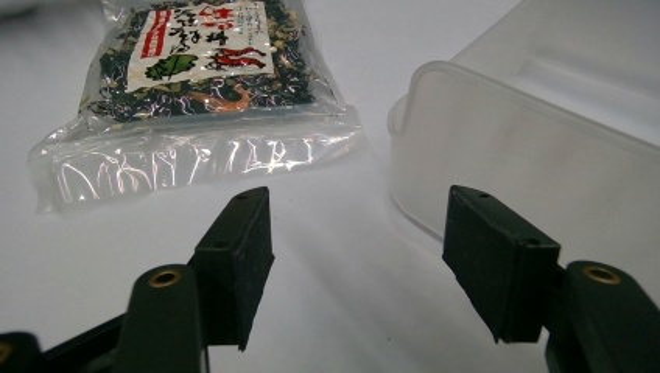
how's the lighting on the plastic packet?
it catches the light, with bright shiny glare along its clear edge.

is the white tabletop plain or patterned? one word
plain

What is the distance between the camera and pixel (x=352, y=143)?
It's about 20.6cm away.

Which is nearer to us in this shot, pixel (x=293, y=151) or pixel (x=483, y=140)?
Should be pixel (x=483, y=140).

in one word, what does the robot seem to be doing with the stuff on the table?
packing

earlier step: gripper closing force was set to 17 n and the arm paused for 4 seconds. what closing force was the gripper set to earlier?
the gripper's closing force was set to 17 n.

